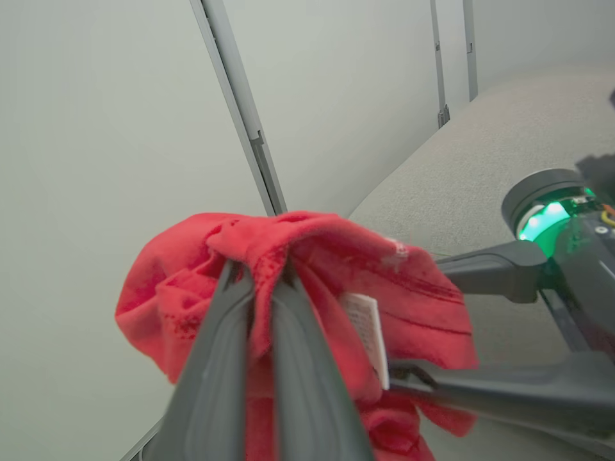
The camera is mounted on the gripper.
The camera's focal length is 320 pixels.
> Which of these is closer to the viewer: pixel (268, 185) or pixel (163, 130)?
Pixel (163, 130)
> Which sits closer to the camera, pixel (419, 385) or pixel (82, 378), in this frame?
Pixel (419, 385)
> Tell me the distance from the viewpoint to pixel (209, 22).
Approximately 23.6 in
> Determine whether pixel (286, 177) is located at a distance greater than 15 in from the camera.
Yes
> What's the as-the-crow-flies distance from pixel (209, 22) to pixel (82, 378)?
Approximately 28.5 in
